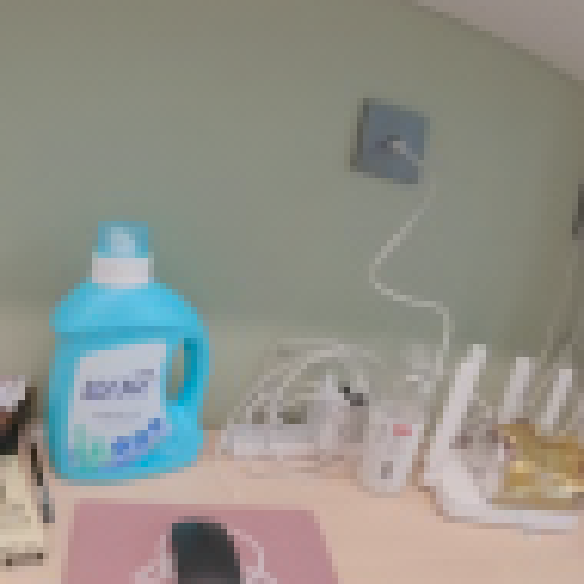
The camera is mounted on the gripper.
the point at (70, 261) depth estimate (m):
0.59
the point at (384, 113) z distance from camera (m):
0.63
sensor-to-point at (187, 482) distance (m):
0.57
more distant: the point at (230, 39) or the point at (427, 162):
point at (427, 162)
